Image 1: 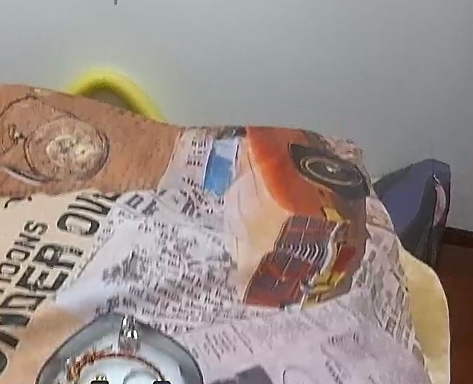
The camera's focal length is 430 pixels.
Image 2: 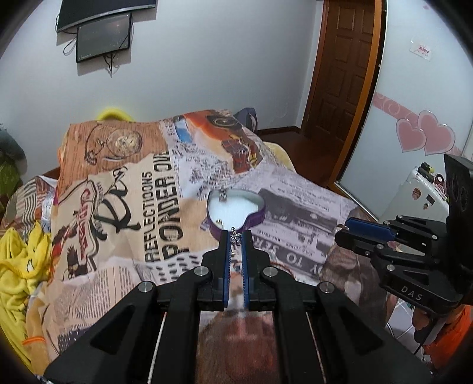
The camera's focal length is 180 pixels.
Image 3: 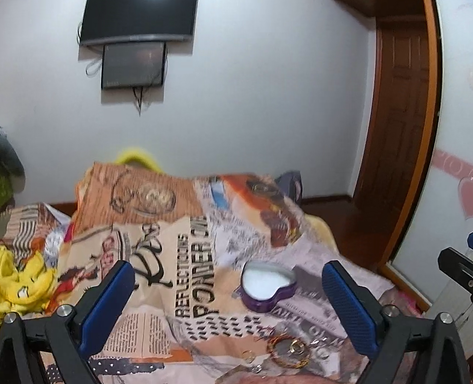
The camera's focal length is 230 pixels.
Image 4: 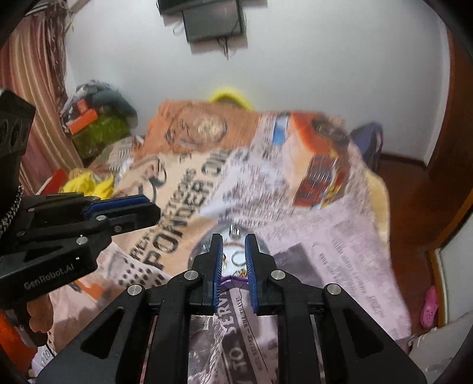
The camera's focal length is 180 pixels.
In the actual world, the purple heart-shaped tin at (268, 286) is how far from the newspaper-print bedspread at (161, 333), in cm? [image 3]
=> 19.3
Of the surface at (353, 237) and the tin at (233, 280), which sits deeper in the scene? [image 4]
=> surface at (353, 237)
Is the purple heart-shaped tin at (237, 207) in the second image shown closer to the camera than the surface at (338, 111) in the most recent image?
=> yes
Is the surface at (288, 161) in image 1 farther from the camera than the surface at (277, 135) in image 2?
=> no
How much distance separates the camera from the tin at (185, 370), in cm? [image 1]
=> 24.1
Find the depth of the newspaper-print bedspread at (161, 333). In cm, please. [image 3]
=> 24.1
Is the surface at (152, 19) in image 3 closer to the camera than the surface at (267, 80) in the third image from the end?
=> yes
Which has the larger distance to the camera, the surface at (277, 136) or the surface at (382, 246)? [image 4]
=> surface at (277, 136)
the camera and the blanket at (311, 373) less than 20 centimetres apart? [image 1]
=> no
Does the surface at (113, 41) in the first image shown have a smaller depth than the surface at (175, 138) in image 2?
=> no
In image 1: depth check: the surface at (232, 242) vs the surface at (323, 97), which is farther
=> surface at (323, 97)
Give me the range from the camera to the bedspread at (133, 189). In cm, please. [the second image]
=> 32.1
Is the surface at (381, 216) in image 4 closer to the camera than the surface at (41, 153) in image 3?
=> yes
